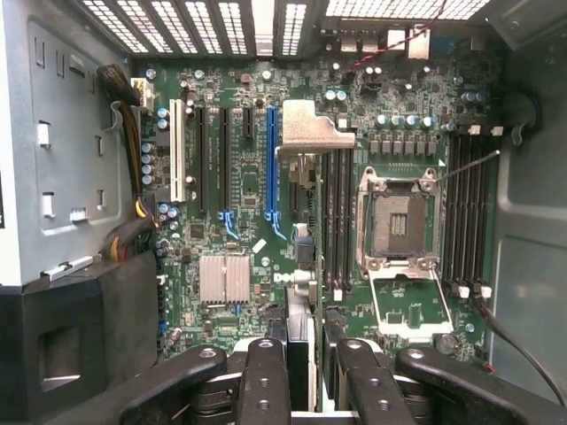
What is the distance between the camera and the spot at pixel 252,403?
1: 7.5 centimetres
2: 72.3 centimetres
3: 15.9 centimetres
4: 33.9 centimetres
1
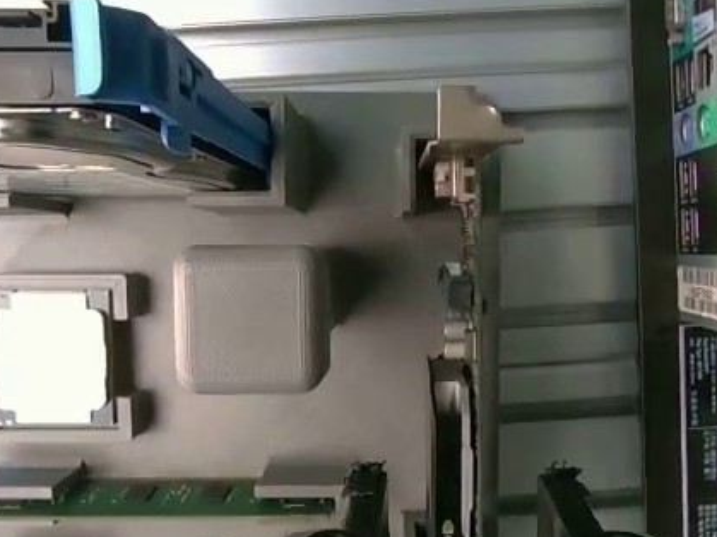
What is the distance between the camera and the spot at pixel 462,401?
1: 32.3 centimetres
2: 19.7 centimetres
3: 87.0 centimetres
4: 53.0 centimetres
2
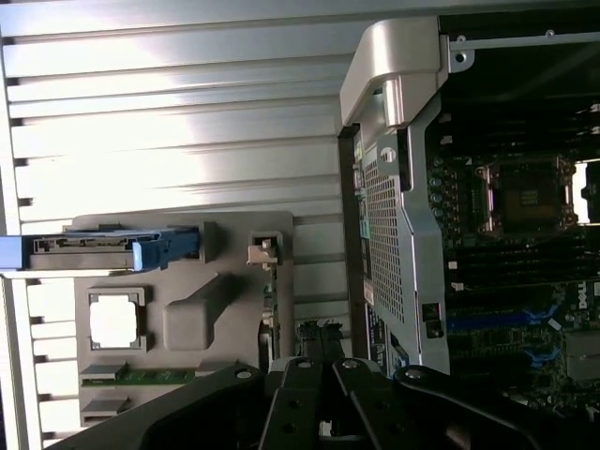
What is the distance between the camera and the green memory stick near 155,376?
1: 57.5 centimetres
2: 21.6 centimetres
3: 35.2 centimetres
3
